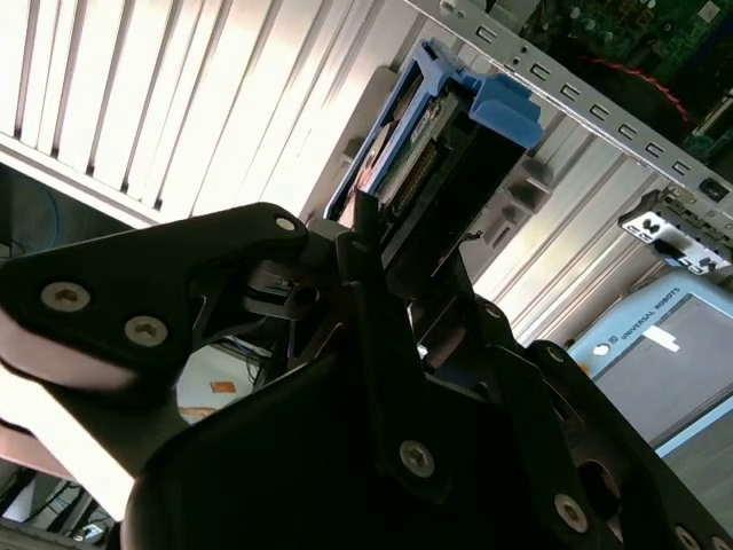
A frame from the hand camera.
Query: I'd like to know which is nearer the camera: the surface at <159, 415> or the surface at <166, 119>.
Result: the surface at <159, 415>
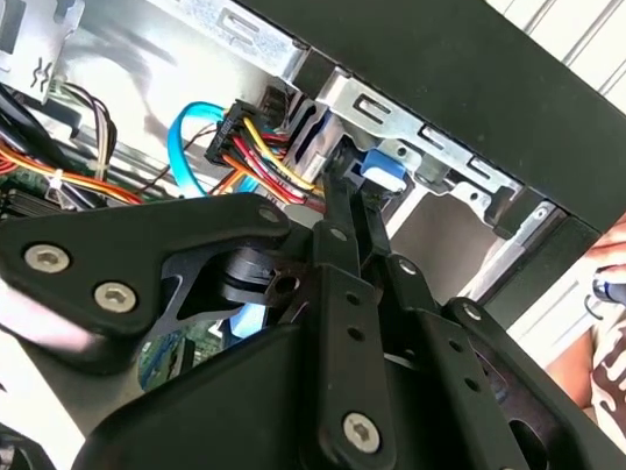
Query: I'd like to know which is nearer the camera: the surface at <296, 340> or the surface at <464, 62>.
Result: the surface at <296, 340>
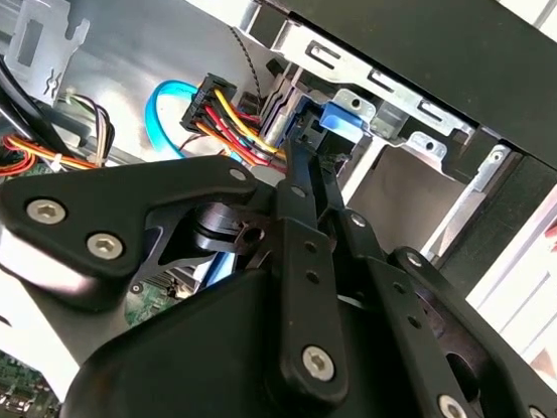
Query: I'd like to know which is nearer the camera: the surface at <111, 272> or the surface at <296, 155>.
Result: the surface at <111, 272>
